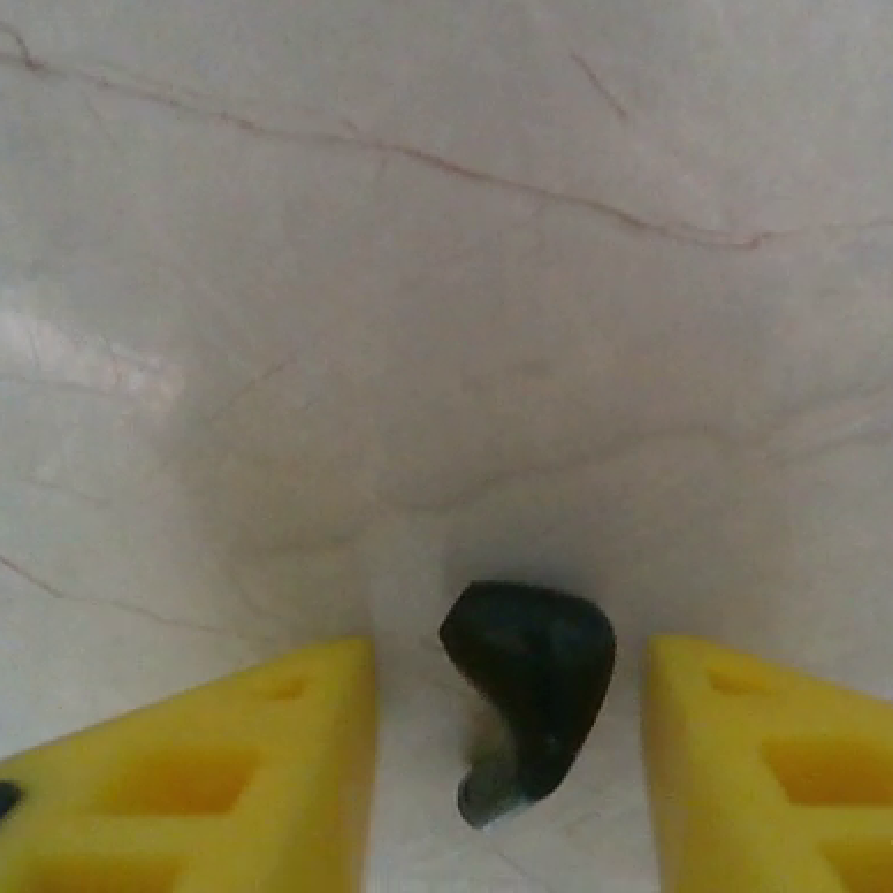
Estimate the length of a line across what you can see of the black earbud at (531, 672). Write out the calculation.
Real span ≈ 2.1 cm
Endpoints: (522, 583), (545, 798)
Apparent span = √((545 - 522)² + (798 - 583)²) = 216 px
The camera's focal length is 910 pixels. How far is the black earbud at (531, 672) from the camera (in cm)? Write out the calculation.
Depth = focal length × real span / apparent span = 910 × 2.1 / 216 = 8.8 cm
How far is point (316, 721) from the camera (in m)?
0.073
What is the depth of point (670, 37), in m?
0.071
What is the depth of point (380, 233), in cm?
7.6
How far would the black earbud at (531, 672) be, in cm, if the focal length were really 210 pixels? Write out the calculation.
Depth = focal length × real span / apparent span = 210 × 2.1 / 216 = 2.0 cm
